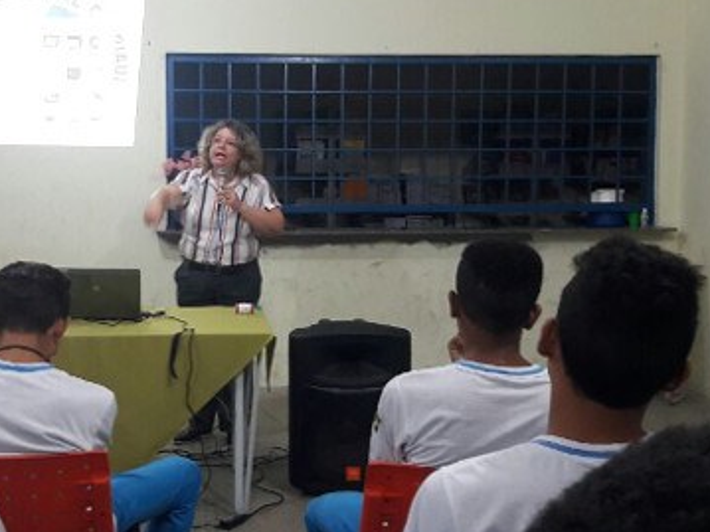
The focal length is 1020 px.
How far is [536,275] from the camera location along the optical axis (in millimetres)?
2389

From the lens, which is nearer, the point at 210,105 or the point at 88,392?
the point at 88,392

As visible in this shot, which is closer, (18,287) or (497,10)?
(18,287)

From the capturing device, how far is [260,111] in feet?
19.1

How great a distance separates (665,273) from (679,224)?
4.95 m

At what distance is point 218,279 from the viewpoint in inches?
186

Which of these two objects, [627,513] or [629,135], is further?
[629,135]

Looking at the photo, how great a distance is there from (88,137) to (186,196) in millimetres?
1035

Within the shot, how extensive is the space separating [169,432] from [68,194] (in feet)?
7.82

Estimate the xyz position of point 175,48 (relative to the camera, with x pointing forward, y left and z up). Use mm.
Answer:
(5586, 996, 1205)

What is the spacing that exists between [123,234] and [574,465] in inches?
181

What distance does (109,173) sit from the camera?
5618mm

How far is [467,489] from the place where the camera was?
4.42 feet

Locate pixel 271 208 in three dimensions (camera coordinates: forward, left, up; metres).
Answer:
(4.78, 0.39, 0.27)

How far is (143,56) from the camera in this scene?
554 cm

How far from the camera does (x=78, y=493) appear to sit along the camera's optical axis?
1945 mm

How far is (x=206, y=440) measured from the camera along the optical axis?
15.5ft

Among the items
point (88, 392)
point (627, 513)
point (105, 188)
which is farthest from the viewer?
point (105, 188)

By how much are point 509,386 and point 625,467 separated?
1.66 meters

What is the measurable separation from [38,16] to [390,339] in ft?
9.24

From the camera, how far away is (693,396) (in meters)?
5.89

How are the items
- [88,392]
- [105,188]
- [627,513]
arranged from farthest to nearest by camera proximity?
[105,188]
[88,392]
[627,513]

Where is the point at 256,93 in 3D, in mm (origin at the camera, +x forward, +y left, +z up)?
(5755, 561, 975)
